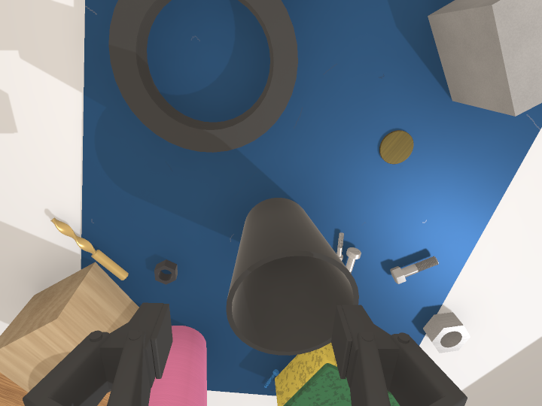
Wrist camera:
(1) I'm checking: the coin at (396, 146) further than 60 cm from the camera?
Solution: no
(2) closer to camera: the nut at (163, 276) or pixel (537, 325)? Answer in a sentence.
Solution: The nut at (163, 276) is the nearer one.
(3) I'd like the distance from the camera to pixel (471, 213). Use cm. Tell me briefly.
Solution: About 27.3 cm from the camera.
